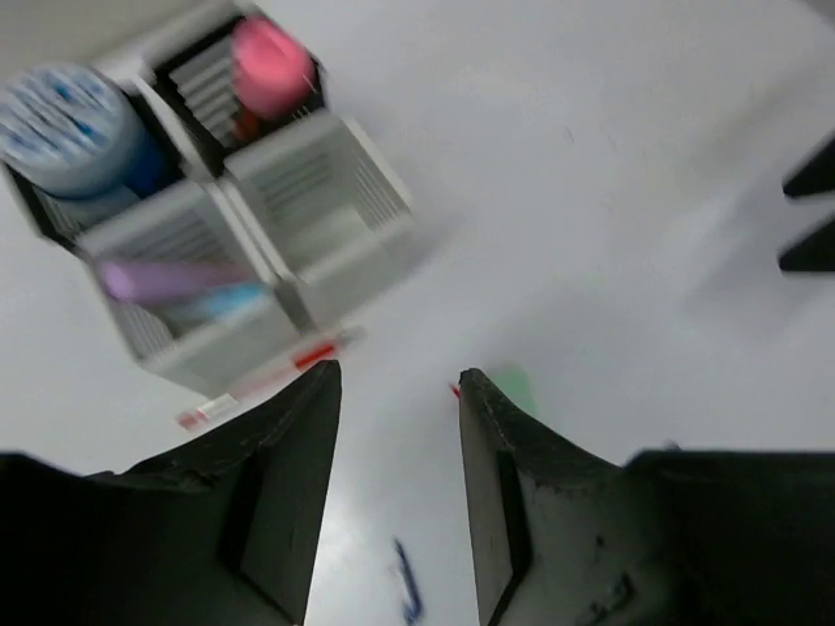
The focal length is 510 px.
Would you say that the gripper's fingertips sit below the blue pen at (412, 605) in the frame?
No.
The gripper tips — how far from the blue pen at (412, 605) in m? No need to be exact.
The fingertips are 0.23 m from the blue pen at (412, 605).
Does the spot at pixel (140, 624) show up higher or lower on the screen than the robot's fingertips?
The spot at pixel (140, 624) is lower in the shot.
